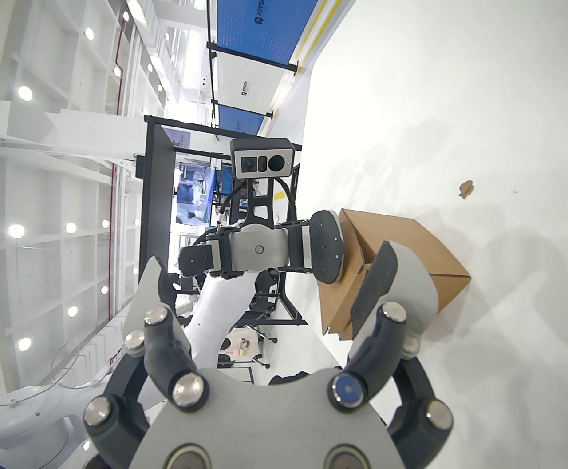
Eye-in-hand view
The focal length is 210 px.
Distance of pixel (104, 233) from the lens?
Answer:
About 421.4 cm
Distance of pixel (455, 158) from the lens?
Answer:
About 17.9 cm
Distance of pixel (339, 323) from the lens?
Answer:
About 19.0 cm
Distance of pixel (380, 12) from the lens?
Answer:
About 28.4 cm
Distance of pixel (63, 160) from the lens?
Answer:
About 312.6 cm
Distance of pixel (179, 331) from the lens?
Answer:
About 8.0 cm
